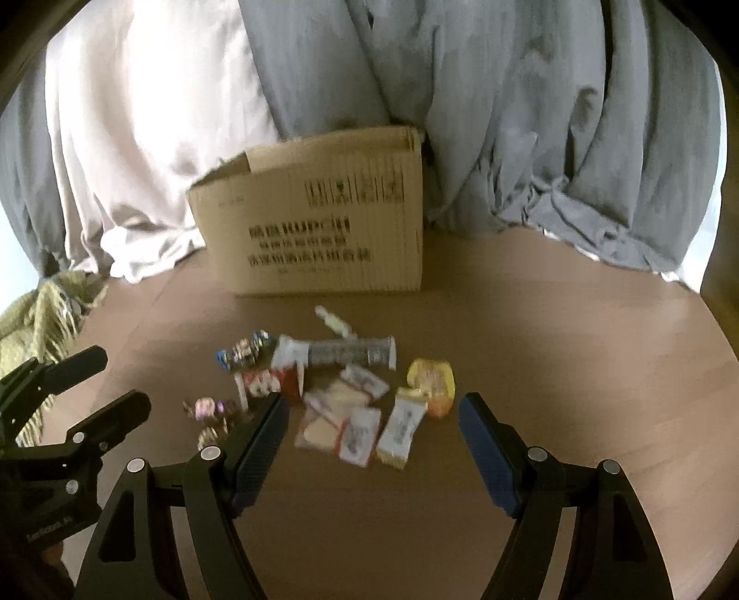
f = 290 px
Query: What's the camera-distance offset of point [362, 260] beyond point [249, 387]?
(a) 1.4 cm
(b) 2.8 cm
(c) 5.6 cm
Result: c
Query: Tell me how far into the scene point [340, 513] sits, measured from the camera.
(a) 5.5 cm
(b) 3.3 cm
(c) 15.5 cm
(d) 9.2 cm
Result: c
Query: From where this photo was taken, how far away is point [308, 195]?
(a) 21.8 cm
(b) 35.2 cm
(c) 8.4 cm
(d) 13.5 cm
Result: a
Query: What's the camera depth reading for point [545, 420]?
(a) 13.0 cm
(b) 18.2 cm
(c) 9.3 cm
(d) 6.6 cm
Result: b
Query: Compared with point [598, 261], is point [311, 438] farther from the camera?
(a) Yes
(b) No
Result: b
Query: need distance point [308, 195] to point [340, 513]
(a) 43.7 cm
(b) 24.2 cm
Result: b
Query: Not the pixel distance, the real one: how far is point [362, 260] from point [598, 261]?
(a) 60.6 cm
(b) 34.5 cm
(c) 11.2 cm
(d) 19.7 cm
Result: b
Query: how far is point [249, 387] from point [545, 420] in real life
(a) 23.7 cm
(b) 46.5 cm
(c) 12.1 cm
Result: a
